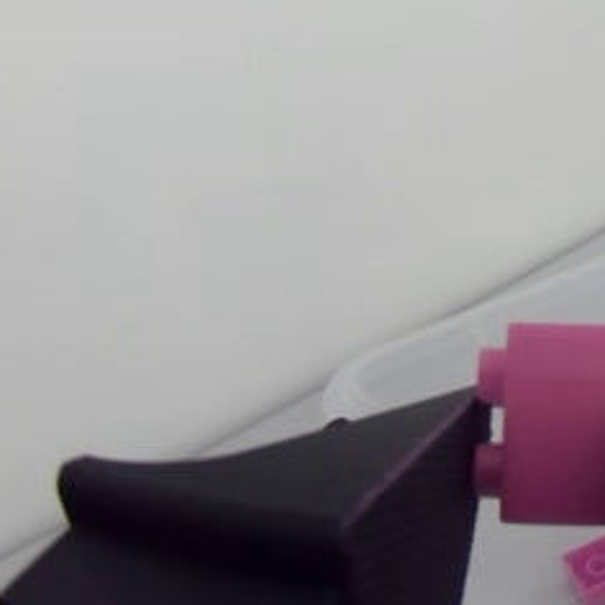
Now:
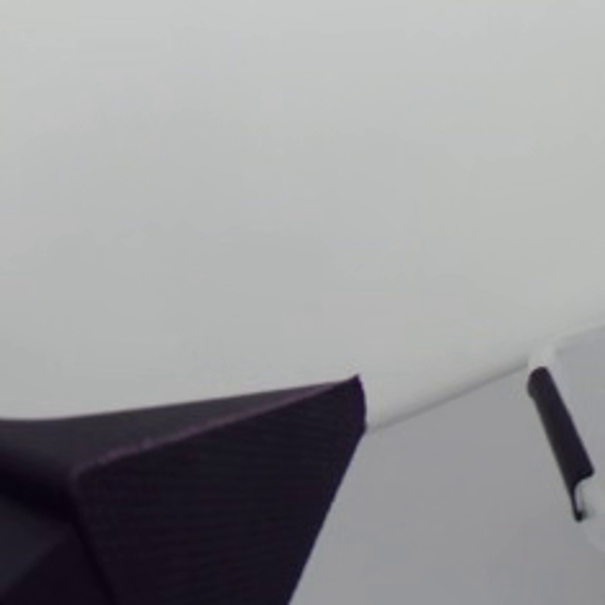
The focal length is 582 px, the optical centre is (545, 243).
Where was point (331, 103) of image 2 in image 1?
[98, 38]
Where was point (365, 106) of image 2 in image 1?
[139, 39]
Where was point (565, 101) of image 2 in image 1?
[398, 25]
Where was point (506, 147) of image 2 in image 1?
[321, 85]
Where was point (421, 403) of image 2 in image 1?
[239, 423]
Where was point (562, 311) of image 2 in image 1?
[404, 294]
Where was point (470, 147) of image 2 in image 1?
[273, 87]
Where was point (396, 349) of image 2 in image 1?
[197, 358]
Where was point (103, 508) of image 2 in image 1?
on the gripper
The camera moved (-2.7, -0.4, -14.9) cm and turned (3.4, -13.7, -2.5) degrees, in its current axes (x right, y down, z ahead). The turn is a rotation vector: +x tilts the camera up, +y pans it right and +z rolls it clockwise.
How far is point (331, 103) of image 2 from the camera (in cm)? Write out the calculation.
Match in image 1: (98, 38)
Lens distortion: too large to triangulate
Depth by eye ≈ 55.0 cm
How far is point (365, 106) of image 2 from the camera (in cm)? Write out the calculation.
Match in image 1: (139, 39)
Lens distortion: too large to triangulate
Depth by eye ≈ 56.5 cm
